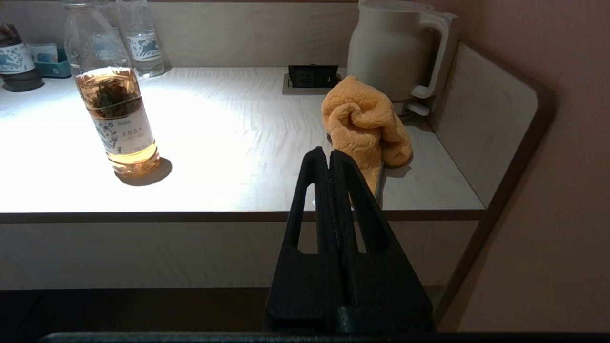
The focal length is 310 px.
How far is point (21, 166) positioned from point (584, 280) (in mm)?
696

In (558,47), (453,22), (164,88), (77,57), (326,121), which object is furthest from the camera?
(164,88)

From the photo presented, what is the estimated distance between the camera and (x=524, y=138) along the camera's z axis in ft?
1.03

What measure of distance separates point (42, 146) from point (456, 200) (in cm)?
62.4

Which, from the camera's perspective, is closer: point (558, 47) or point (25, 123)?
point (558, 47)

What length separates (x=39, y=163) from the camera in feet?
1.48

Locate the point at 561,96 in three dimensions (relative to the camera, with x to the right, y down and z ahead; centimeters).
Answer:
(24.8, -7.5, 29.3)

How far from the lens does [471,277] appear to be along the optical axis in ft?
1.49

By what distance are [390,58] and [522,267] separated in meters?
0.34

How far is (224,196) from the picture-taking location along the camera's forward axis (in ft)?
1.32

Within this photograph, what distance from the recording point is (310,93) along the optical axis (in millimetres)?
654

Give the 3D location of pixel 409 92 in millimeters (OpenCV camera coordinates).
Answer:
(171, -134, 505)

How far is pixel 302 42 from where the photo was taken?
736 millimetres

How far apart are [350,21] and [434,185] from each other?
1.561 feet

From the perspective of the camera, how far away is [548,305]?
319 mm

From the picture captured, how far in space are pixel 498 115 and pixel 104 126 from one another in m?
0.48

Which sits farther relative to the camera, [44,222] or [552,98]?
[44,222]

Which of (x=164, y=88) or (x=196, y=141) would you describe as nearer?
(x=196, y=141)

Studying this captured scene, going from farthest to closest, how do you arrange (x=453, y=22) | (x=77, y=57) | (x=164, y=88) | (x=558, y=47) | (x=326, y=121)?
1. (x=164, y=88)
2. (x=326, y=121)
3. (x=453, y=22)
4. (x=77, y=57)
5. (x=558, y=47)

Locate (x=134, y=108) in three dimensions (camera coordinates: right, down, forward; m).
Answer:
(-0.221, -0.084, 0.395)

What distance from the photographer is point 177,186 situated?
0.42 metres

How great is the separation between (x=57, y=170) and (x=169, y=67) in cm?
42.3

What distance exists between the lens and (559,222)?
0.984ft
